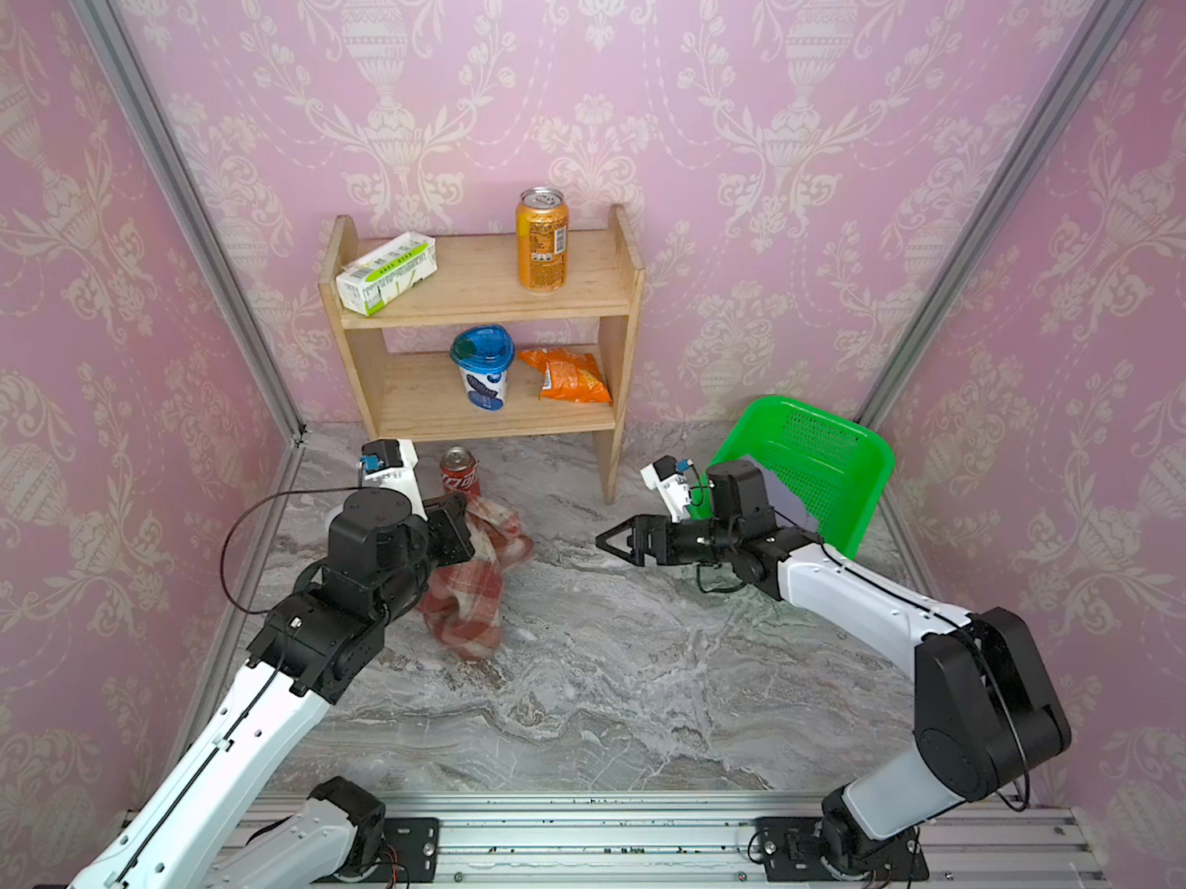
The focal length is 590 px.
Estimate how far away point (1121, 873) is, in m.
0.72
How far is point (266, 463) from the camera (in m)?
1.17
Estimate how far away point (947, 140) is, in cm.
83.4
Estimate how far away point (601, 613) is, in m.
0.96
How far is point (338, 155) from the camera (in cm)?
85.1
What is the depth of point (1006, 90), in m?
0.79
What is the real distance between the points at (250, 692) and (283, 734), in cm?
4.0
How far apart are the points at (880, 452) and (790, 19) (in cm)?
68.7
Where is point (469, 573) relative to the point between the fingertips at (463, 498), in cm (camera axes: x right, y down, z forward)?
0.3, 9.4, 3.7
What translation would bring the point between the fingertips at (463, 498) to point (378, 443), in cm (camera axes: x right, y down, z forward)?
-6.7, -5.8, -11.8
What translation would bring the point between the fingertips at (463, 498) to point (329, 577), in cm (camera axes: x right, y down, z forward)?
-8.6, 6.2, -19.9
